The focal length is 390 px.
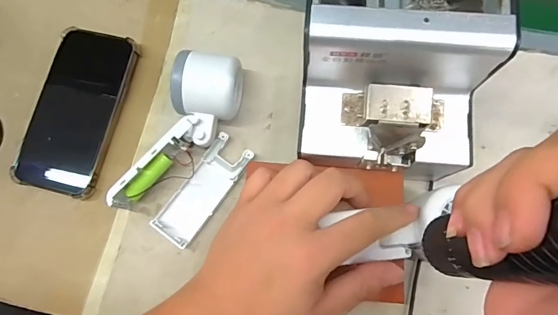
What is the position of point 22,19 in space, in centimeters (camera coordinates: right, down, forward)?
(-27.0, -14.5, 41.1)

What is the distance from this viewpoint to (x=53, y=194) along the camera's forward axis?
372 mm

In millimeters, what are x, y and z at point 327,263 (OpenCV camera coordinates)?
(31, 68, 249)

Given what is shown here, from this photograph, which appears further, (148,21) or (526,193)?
(148,21)

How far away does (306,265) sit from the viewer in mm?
247

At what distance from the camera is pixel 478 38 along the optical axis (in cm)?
23.1

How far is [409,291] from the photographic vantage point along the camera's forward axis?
329mm

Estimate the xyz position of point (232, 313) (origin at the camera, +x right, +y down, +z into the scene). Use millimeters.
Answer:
(-30, 100, 252)

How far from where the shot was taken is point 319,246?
250 millimetres

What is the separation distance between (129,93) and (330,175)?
0.228 metres

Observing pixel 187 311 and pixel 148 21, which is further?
pixel 148 21

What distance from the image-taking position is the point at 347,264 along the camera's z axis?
276mm

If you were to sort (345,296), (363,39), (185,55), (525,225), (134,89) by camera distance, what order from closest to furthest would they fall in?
1. (525,225)
2. (363,39)
3. (345,296)
4. (185,55)
5. (134,89)

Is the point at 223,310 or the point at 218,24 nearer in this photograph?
the point at 223,310

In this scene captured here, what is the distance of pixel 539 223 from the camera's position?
13.0cm

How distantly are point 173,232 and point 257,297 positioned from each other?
12.8cm

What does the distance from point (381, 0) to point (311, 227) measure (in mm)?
162

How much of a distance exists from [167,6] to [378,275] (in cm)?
33.1

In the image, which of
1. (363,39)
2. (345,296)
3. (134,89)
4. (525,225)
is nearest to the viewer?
(525,225)

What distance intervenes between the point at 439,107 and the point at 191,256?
0.239 metres

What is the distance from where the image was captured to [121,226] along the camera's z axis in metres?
0.358

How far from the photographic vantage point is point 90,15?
1.343 ft

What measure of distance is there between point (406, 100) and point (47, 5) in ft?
1.242
